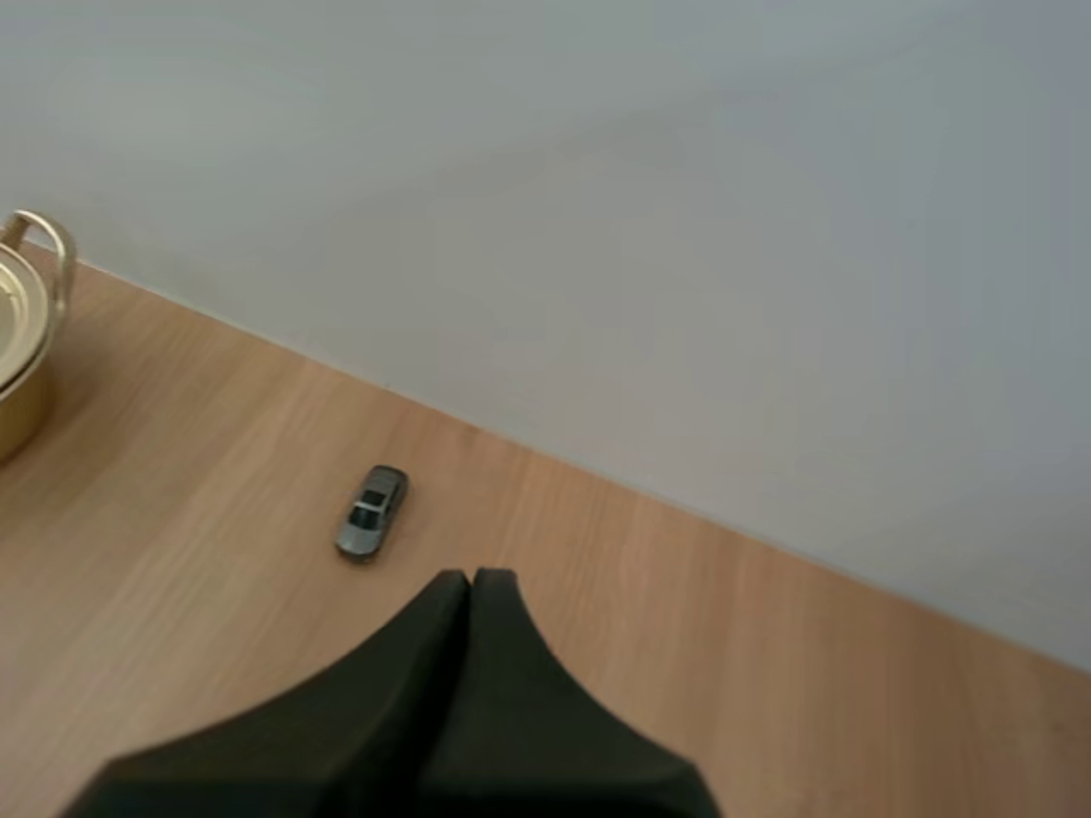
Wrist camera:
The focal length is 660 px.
To look directly at the pot seen at (31, 297), should a person facing the camera head-on turn left or right?
A: right B: left

A

Which thirds line would the car seen at (365, 529) have to cross the centre of the frame to reach: right or left?
A: left B: right

B

